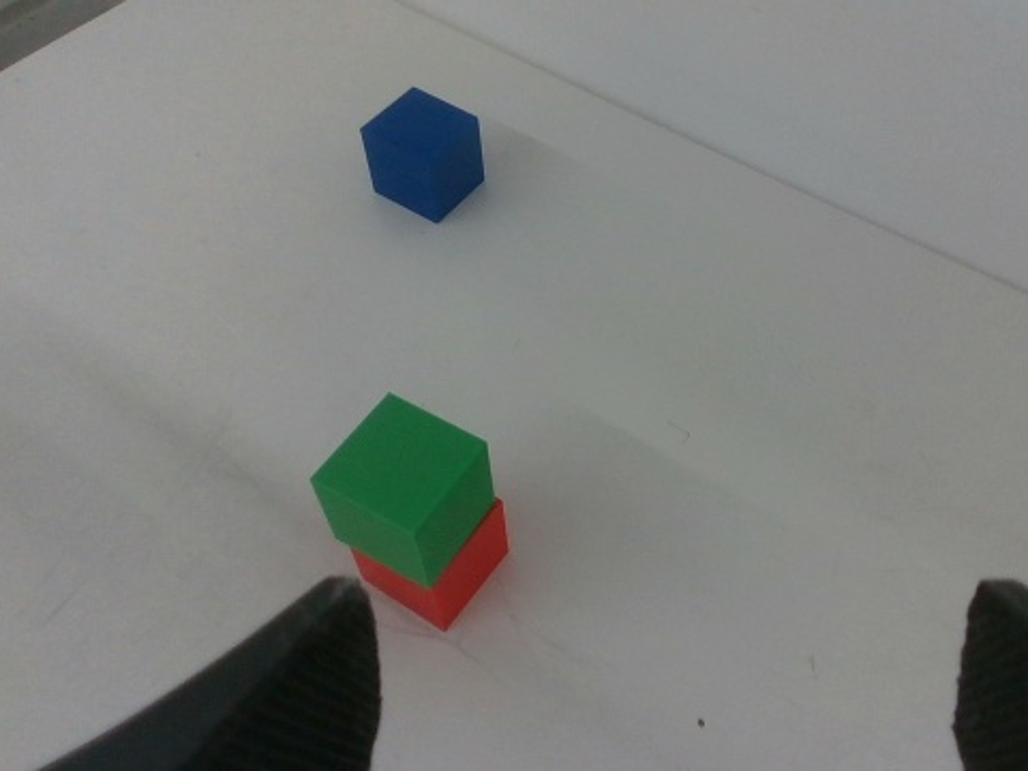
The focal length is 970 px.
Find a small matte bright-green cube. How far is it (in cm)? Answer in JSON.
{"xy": [401, 482], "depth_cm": 38.8}
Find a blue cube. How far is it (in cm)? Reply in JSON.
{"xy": [420, 140], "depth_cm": 57.7}
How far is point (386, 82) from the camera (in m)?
0.692
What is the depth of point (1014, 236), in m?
0.580
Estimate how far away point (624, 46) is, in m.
0.653
